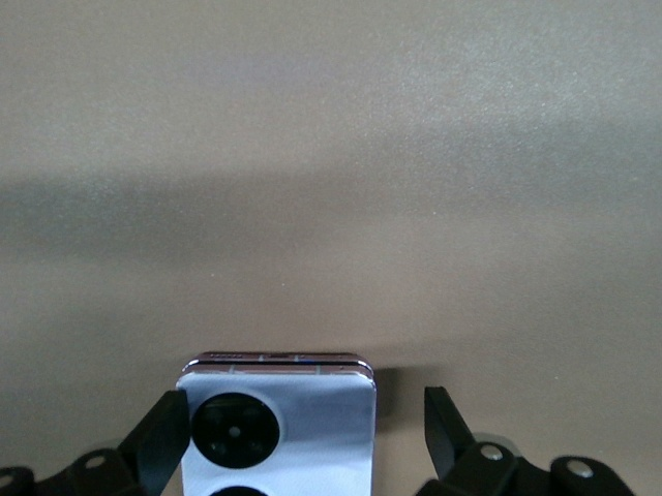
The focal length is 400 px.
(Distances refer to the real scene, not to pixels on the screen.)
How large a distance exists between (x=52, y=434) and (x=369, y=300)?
0.145m

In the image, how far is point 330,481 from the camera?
0.155m

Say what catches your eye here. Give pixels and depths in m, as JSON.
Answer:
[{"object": "phone", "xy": [277, 434], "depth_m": 0.147}]

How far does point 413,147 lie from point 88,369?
0.154m

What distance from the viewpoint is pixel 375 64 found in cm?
13.7

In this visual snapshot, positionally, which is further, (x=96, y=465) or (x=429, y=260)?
(x=429, y=260)

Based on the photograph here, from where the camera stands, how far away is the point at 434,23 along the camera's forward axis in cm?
13.5

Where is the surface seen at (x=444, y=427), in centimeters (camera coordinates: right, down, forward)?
(3.4, 5.4, 12.2)

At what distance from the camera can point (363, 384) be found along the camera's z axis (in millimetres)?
145

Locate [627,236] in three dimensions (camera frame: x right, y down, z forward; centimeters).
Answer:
(11.2, -0.5, 15.1)

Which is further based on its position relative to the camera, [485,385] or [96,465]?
[485,385]

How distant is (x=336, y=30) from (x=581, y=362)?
15.9 centimetres

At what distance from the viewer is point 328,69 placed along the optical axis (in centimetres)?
13.7

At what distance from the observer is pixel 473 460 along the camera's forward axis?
10.1cm

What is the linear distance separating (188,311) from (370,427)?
3.24 inches

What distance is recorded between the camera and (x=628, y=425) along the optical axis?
0.169 metres

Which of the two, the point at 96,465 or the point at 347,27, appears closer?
the point at 96,465

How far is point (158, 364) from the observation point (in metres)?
0.160
